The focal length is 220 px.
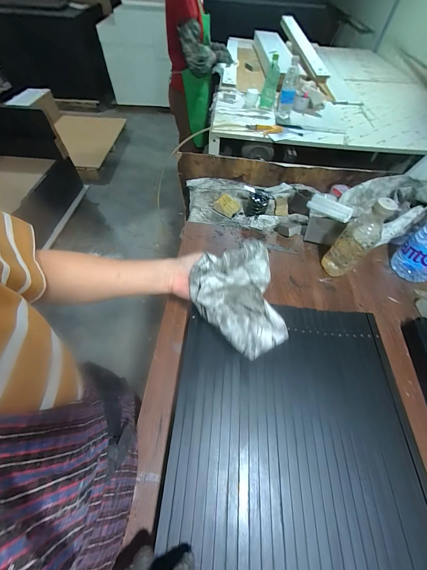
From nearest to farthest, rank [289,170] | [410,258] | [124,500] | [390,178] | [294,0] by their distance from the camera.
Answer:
[124,500] → [410,258] → [390,178] → [289,170] → [294,0]

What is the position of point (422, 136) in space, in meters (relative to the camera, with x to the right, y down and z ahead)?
(0.930, -0.660, 0.997)

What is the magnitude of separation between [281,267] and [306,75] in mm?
1110

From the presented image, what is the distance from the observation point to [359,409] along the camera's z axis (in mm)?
419

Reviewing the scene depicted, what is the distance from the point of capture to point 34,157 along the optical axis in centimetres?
170.3

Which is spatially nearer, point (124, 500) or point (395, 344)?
point (124, 500)

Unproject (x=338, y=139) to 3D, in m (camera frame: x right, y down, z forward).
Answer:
(0.571, -0.664, 1.025)

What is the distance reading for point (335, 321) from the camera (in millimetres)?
474

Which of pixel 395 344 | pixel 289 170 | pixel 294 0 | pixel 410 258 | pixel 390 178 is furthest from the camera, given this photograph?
pixel 294 0

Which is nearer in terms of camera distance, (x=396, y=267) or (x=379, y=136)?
(x=396, y=267)

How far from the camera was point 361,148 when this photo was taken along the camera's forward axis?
0.972m

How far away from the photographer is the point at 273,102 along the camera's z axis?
1.137 m

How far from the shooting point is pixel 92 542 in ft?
0.789

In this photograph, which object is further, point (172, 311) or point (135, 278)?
point (172, 311)

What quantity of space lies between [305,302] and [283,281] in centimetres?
7.8

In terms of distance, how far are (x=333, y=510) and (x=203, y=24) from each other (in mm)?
1886

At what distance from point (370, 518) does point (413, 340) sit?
34.9 cm

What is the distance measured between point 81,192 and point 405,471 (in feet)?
8.277

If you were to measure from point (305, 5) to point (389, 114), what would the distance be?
1106 mm

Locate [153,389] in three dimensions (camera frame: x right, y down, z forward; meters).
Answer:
(-0.114, 0.197, 0.422)

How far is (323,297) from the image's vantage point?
56.0cm

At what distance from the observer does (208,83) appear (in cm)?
130.4

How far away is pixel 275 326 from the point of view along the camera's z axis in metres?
0.376
